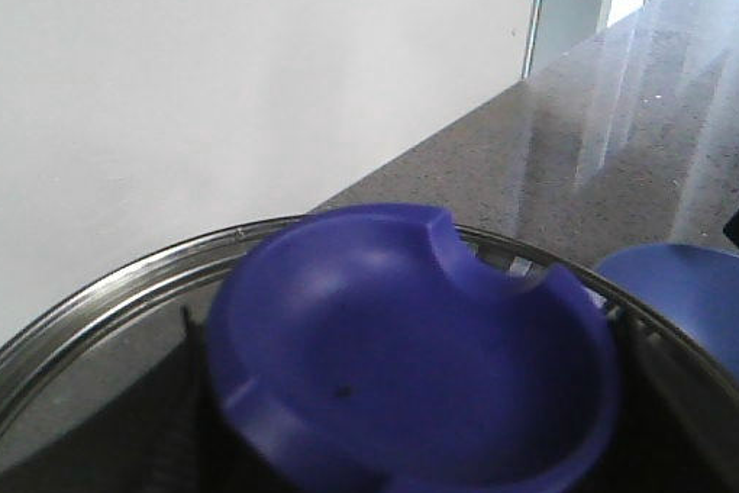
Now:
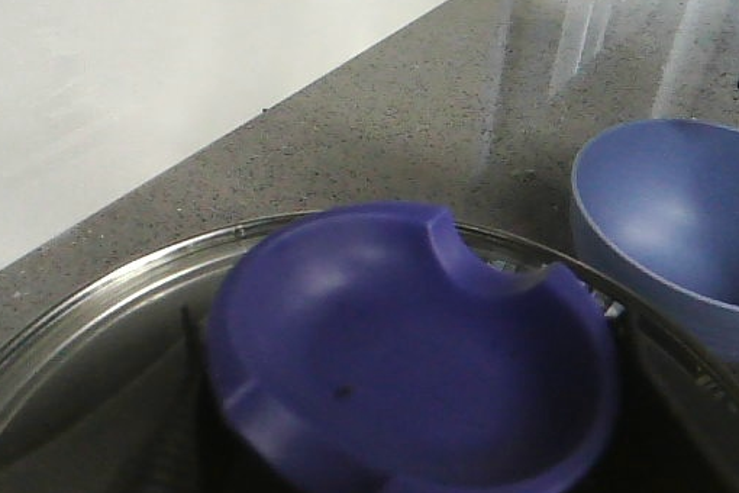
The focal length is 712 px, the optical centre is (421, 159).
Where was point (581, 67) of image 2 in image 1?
[596, 180]
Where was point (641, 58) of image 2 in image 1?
[654, 172]
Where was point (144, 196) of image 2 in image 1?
hidden
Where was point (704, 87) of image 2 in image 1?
[716, 203]
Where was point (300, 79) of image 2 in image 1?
[329, 188]
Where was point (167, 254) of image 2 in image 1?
moved
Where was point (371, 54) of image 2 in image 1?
[396, 164]
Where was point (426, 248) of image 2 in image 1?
moved
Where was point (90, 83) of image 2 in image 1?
[138, 201]
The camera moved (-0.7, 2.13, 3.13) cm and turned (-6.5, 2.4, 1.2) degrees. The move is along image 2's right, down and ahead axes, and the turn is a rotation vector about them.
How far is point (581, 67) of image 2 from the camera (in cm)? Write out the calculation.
Match in image 1: (596, 180)
Lens distortion: small
Corrected for the turn = (596, 180) rotated by (6.5, -2.4, -1.2) degrees = (565, 96)
Shift in y = 96 - 67 = 29 px
Pixels from centre = 96 - 159 = -63 px
Depth = (focal length · move down - pixels from centre · move ahead) / shift = (712 · 2.13 - (-63) · 3.13) / 29 = (1516.56 - (-197.19)) / 29 = 1713.75 / 29 = 59.1 cm
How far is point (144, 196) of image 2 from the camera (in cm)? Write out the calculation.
Match in image 1: hidden, so can't triangulate
Depth by eye ≈ 42.8 cm
